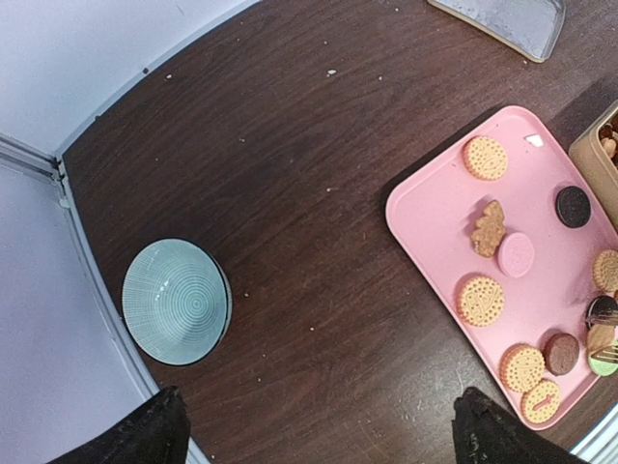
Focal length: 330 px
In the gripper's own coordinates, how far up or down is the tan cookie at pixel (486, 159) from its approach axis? up: 1.7 in
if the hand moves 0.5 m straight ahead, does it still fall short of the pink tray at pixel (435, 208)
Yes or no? no
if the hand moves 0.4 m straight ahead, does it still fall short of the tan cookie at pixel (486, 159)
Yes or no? no
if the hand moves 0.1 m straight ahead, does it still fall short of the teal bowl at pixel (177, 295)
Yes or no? yes
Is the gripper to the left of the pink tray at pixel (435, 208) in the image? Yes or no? yes
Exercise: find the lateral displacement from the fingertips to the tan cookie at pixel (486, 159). right: 6.5 in
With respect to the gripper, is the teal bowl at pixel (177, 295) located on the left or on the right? left
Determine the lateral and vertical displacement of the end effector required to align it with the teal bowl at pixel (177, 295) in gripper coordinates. left: 5.5 in, then down: 3.2 in
